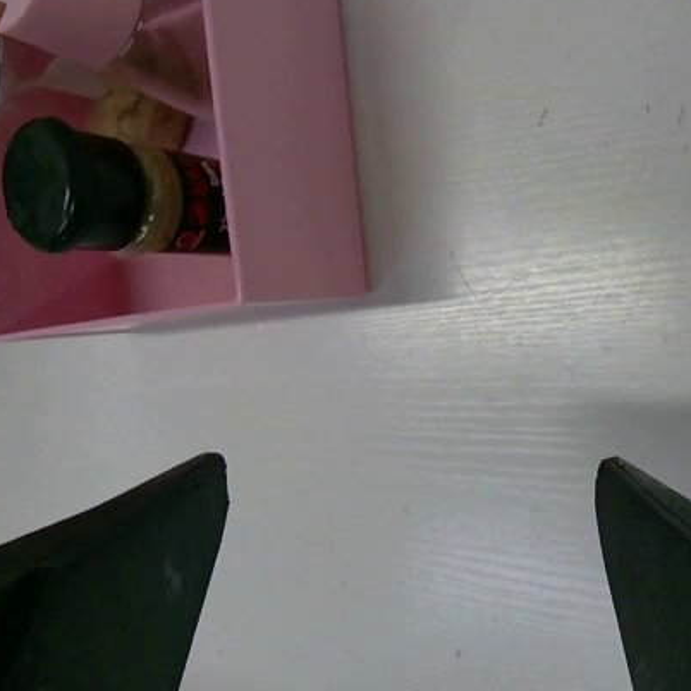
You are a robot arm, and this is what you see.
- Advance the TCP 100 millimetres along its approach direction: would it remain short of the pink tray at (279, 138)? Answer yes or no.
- yes
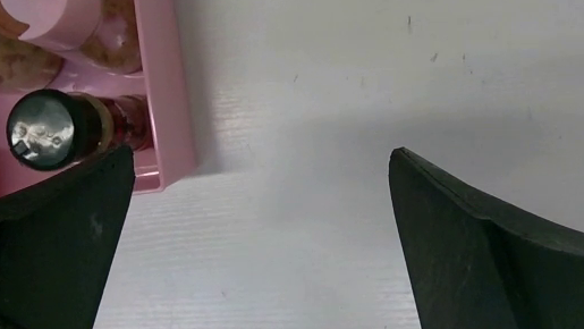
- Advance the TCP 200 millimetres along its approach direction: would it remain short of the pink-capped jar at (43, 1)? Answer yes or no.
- no
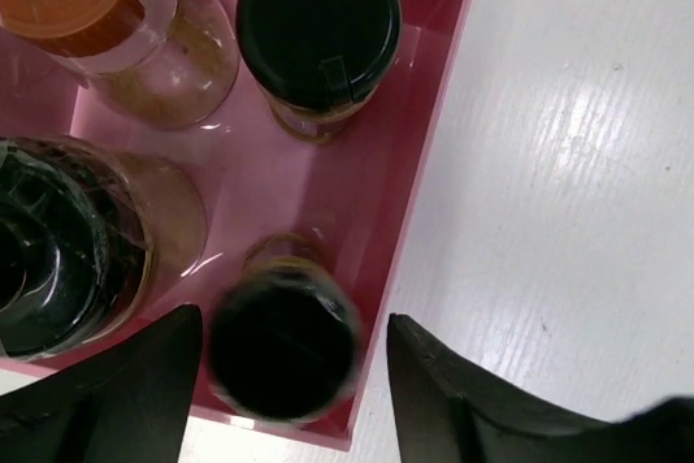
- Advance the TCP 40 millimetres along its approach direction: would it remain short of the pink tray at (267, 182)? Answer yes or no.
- yes
